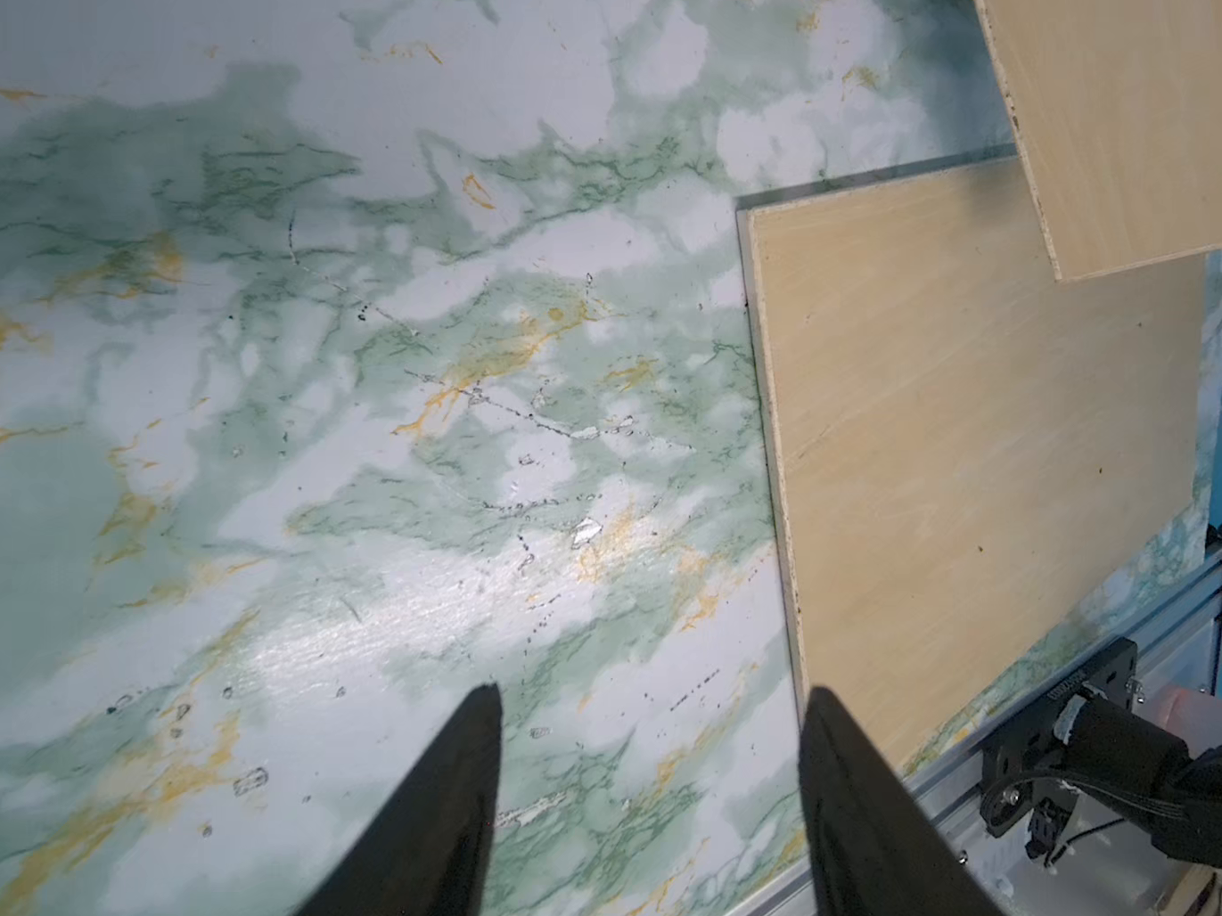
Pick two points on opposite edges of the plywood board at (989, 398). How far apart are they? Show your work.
Real size ≈ 29.8 cm
Opposite edges: (962, 168), (1020, 654)
Size in pixels = √((1020 − 962)² + (654 − 168)²) = 489 px
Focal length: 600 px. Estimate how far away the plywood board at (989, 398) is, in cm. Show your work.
Depth = focal length × real size ÷ size in pixels = 600 × 29.8 ÷ 489 = 36.6 cm
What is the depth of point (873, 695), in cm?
32.0
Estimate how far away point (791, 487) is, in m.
0.273
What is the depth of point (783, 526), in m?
0.272
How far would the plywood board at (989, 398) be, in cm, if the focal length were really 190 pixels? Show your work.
Depth = focal length × real size ÷ size in pixels = 190 × 29.8 ÷ 489 = 11.6 cm
